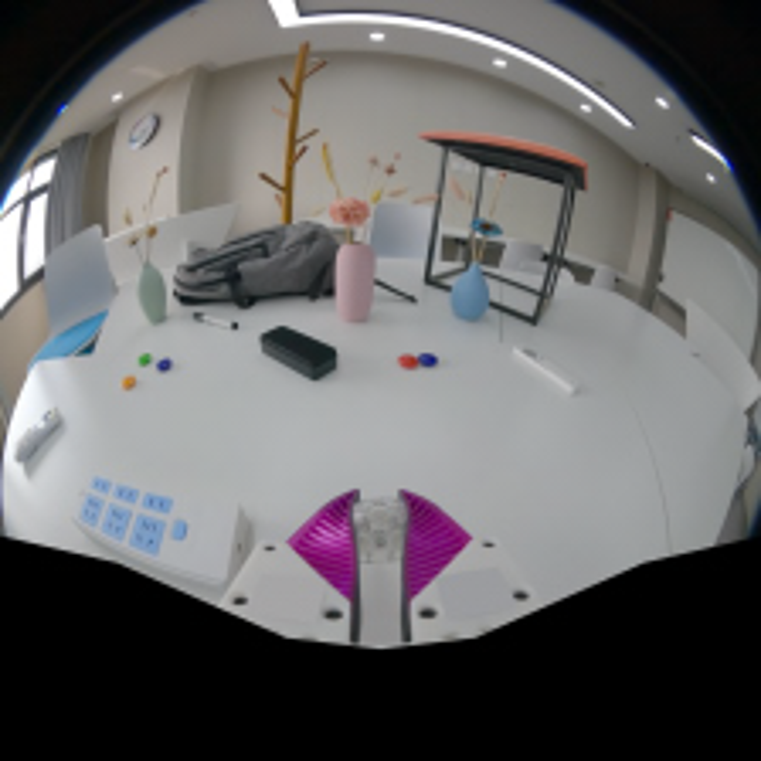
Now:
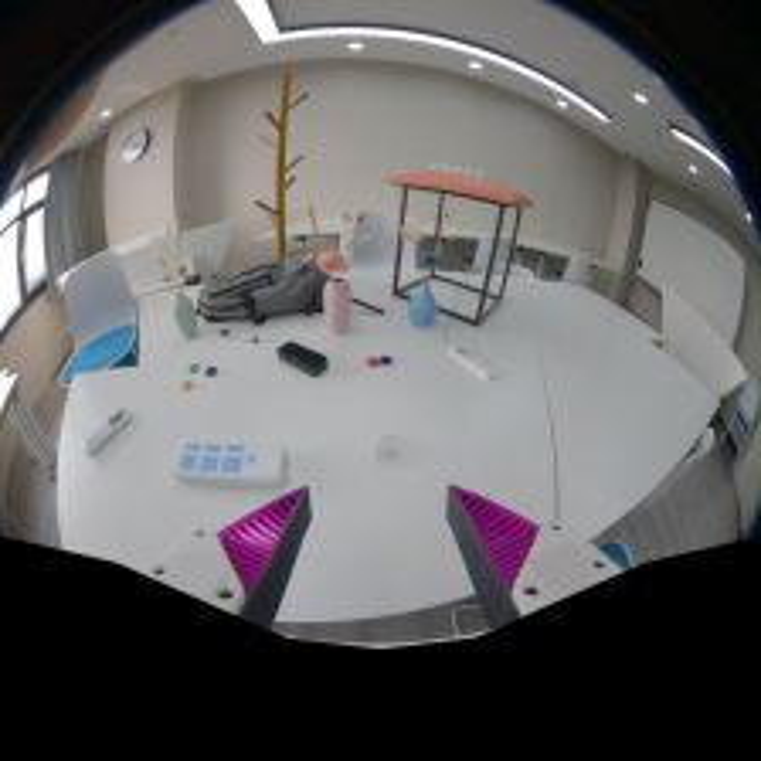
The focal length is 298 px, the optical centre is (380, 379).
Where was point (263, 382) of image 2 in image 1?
[232, 384]
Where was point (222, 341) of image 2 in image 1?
[194, 327]
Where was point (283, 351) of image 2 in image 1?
[271, 339]
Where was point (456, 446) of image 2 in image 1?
[557, 504]
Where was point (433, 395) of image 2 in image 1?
[506, 416]
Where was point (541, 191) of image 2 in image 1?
hidden
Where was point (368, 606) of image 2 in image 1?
out of view
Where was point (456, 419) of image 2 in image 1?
[548, 456]
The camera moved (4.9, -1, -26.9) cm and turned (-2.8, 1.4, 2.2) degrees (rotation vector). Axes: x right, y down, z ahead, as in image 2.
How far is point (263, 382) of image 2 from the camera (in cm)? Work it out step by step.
Same point in image 1: (232, 384)
Lens distortion: too large to triangulate
Depth ≈ 66.0 cm
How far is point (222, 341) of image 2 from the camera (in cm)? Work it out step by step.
Same point in image 1: (194, 327)
Lens distortion: too large to triangulate
Depth ≈ 79.5 cm
